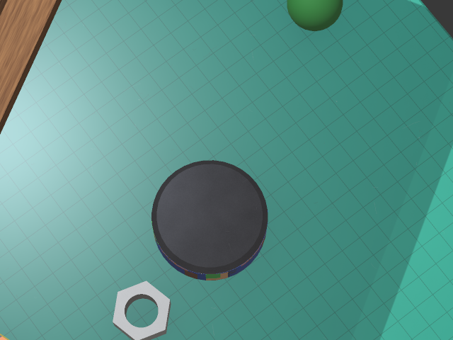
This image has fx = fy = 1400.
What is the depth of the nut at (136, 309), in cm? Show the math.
True span ~ 3.9 cm
Edges: (116, 306), (169, 315)
Span in the image = sqrt((169 - 116)**2 + (315 - 306)**2) = 54 px
Distance from the camera = focal length * true span / span in the image = 1400 * 3.9 / 54 = 101.1 cm
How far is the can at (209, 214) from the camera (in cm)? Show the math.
True span ~ 8.8 cm
Edges: (209, 160), (209, 280)
Span in the image = 280 - 160 = 120 px
Distance from the camera = focal length * true span / span in the image = 1400 * 8.8 / 120 = 102.7 cm
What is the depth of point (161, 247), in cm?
101.6
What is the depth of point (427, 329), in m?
1.033
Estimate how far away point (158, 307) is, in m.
1.016
